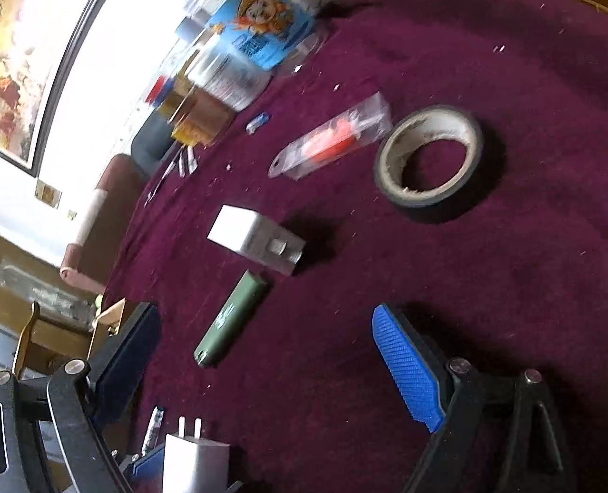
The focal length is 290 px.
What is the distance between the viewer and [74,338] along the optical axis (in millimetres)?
2327

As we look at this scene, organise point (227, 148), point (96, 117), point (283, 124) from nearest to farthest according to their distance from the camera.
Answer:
point (283, 124) → point (227, 148) → point (96, 117)

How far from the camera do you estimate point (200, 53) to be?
1.134 feet

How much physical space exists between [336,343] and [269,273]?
3.08 inches

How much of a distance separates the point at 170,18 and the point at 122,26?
30.6 cm

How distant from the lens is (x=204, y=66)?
0.32 metres

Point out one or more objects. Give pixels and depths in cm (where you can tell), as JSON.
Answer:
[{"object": "green lighter", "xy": [230, 318], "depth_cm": 19.1}, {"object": "clear packet", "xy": [332, 138]}]

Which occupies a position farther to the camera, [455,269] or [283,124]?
[283,124]

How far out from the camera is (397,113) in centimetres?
16.7

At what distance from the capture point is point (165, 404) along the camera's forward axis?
0.23 metres

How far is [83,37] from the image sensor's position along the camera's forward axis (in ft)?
3.32

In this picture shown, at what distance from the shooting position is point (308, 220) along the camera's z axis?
19.1 cm

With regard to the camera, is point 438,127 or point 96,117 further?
point 96,117

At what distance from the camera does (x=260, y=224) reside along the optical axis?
0.518ft

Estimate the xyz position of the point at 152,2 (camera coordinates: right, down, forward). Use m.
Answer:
(-0.764, -1.314, 0.995)

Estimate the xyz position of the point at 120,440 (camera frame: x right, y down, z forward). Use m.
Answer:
(-0.200, 0.235, 0.234)

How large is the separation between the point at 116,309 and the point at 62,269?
1274 millimetres

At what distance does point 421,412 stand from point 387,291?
6.6cm
